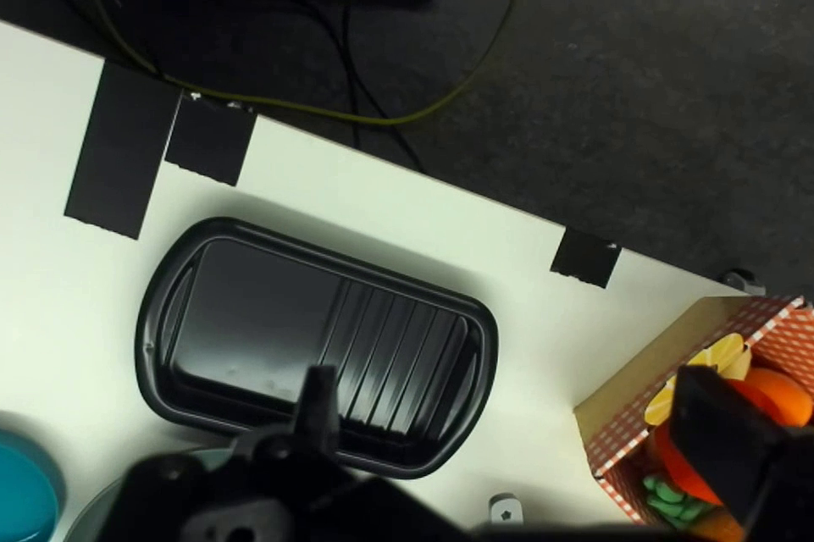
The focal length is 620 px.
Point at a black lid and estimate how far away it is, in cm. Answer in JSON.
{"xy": [263, 306], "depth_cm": 45.5}
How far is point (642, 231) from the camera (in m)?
1.23
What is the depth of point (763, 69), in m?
1.17
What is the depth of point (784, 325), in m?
0.42
